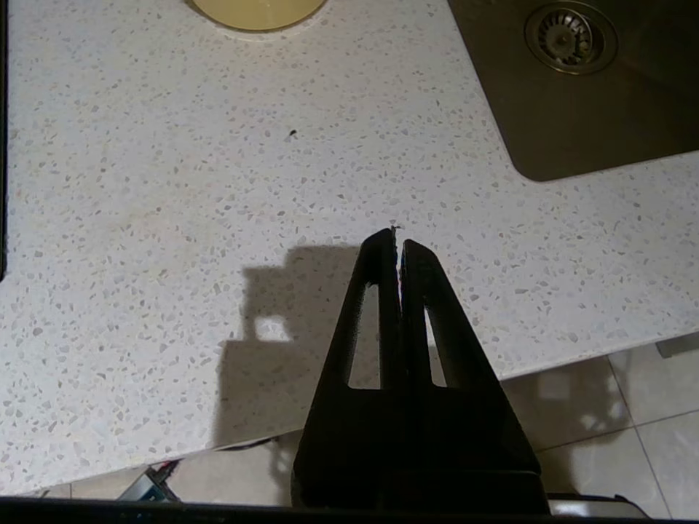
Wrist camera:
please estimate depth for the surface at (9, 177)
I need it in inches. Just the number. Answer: 10.7
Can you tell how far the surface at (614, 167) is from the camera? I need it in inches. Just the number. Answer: 10.7
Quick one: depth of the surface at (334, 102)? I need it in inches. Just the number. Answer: 11.3
